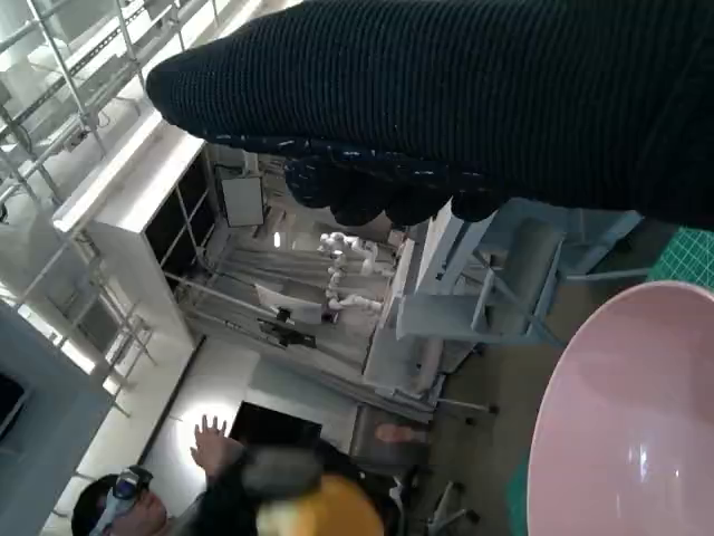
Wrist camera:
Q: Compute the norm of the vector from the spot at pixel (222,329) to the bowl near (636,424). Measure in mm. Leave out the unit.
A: 4250
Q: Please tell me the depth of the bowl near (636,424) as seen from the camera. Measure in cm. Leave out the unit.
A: 29.0
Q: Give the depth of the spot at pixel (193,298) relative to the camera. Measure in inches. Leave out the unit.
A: 170.3
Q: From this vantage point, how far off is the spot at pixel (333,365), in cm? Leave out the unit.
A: 412.5
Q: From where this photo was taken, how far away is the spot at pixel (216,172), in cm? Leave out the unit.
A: 445.2
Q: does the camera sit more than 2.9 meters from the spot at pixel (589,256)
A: nope
